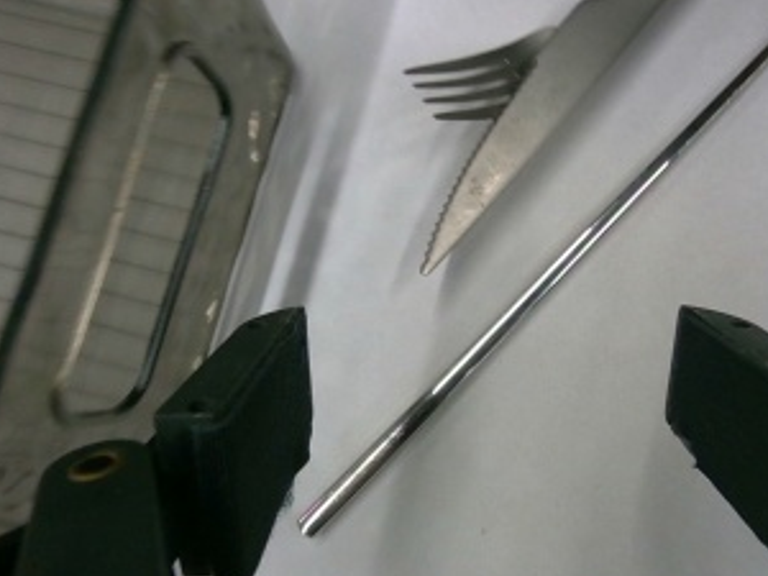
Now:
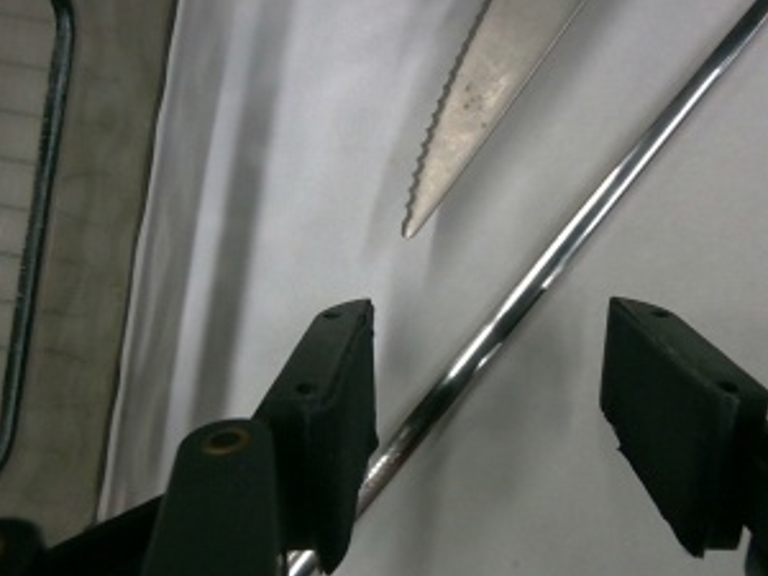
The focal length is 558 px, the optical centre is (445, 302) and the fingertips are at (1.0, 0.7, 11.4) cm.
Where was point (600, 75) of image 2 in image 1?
[568, 177]
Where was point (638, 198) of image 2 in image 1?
[591, 263]
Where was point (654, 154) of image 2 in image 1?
[603, 233]
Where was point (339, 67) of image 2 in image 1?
[388, 159]
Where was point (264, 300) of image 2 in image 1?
[317, 315]
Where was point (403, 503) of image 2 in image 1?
[393, 483]
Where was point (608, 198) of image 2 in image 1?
[570, 259]
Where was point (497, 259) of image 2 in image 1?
[487, 299]
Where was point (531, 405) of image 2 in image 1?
[504, 407]
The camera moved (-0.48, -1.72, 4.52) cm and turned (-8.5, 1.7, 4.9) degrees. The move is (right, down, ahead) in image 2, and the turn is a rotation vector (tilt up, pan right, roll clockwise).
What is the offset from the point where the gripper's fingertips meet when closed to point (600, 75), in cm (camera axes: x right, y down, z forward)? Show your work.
Same point in image 1: (568, 177)
Lens distortion: small
Without the rotation = (568, 177) rotated by (8.5, -1.7, -4.9) degrees = (541, 78)
Shift in x = 541 - 600 = -59 px
Pixels from centre = 541 - 445 = 96 px
Depth = (focal length × move right - pixels from centre × move ahead) / shift = (558 × (-0.48) - 96 × 4.52) / (-59) = (-267.84 - 433.92) / (-59) = -701.76 / (-59) = 11.9 cm
Right of the camera = (x - centre x) × depth / focal length = (600 - 445) × 11.9 / 558 = 3.3 cm
Down from the camera = (y - centre y) × depth / focal length = (75 - 302) × 11.9 / 558 = -4.8 cm
From the fingertips = (right, down, depth) - fingertips = (3.3, -4.8, 11.9) - (1.0, 0.7, 11.4) = (2.3, -5.5, 0.5) cm
Would the fingertips close on that exact spot? no
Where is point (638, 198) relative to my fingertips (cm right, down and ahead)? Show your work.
Same point in image 1: (591, 263)
Lens distortion: small
Without the rotation = (591, 263) rotated by (8.5, -1.7, -4.9) degrees = (569, 167)
Shift in x = 569 - 638 = -69 px
Pixels from centre = 569 - 445 = 124 px
Depth = (focal length × move right - pixels from centre × move ahead) / shift = (558 × (-0.48) - 124 × 4.52) / (-69) = (-267.84 - 560.48) / (-69) = -828.32 / (-69) = 12.0 cm
Right of the camera = (x - centre x) × depth / focal length = (638 - 445) × 12.0 / 558 = 4.2 cm
Down from the camera = (y - centre y) × depth / focal length = (198 - 302) × 12.0 / 558 = -2.2 cm
From the fingertips = (right, down, depth) - fingertips = (4.2, -2.2, 12.0) - (1.0, 0.7, 11.4) = (3.2, -2.9, 0.6) cm
Would the fingertips close on that exact spot? no
